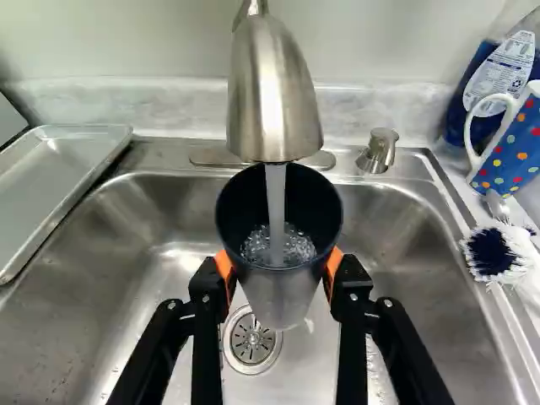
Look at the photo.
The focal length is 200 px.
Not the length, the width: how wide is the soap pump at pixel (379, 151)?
45 mm
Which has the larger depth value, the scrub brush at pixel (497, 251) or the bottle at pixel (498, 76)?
the bottle
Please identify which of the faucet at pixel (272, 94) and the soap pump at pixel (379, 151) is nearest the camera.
the faucet
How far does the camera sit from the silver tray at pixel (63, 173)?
346 mm
